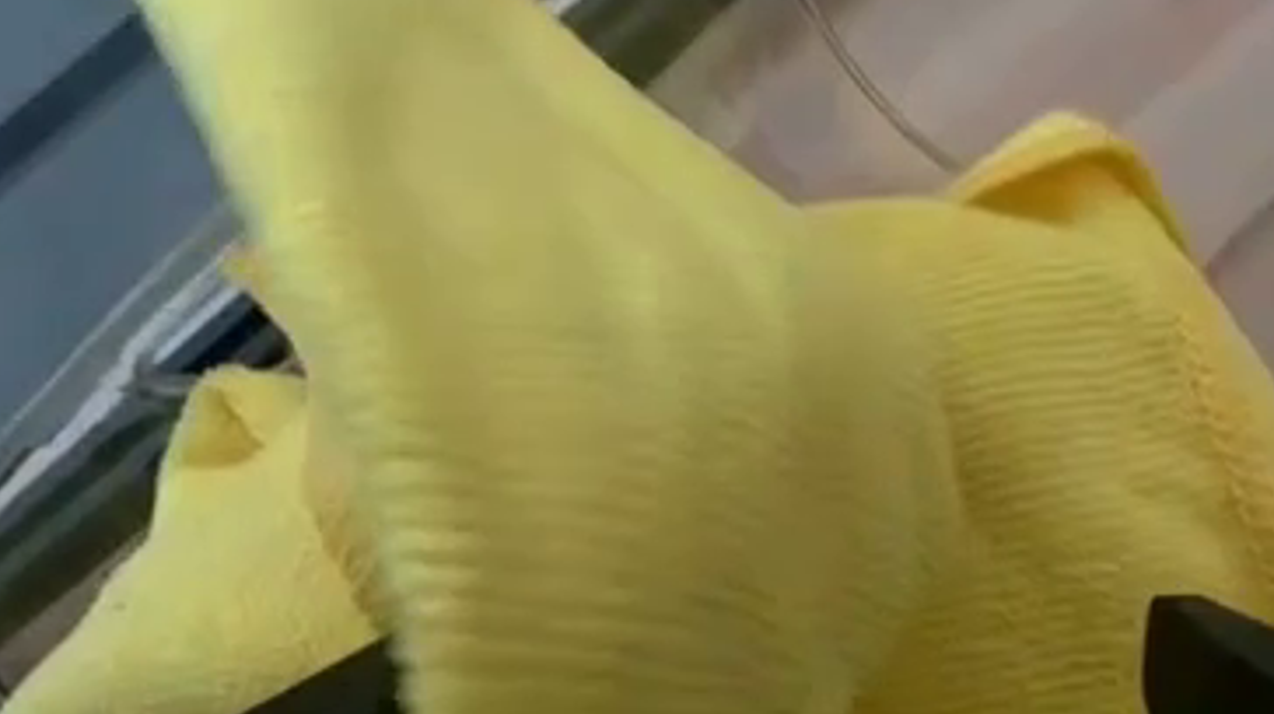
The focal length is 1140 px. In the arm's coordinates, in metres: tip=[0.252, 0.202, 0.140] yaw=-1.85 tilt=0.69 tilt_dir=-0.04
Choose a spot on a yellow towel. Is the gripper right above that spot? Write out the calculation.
Yellow towel: at (750, 505)
Going straight down, the gripper lands at: (828, 642)
Offset right in the image ≈ -0.004 m
Offset up in the image ≈ 0.009 m
Image right, in the arm's axes = (cos(yaw), sin(yaw)) = (cos(-1.85), sin(-1.85)) = (-0.276, -0.961)
Image up, in the arm's axes = (-sin(yaw), cos(yaw)) = (0.961, -0.276)
Move = offset right × image right + offset up × image up = -0.004 × (-0.276, -0.961) + 0.009 × (0.961, -0.276) = (0.010, 0.001) m
Goal = tip + move = (0.252, 0.202) + (0.010, 0.001) = (0.262, 0.203) m
Distance to move = √(0.010² + 0.001²) = 0.010 m
Lined up (within 0.02 m)? 0.010 < 0.02, so yes
